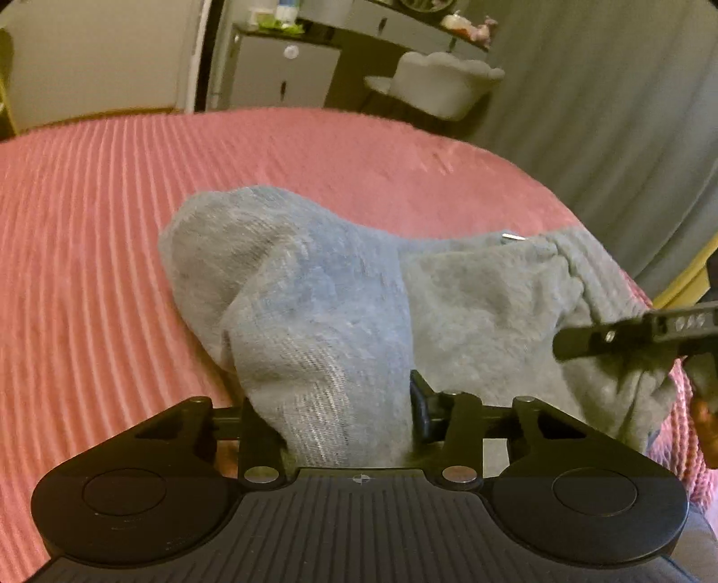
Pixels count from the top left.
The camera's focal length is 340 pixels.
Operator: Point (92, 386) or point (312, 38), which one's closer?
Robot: Should be point (92, 386).
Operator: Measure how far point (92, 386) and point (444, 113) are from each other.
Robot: The distance is about 56.0 inches.
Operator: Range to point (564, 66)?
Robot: I'd estimate 35.5 inches.
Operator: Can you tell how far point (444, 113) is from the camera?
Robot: The camera is 47.1 inches from point (444, 113).
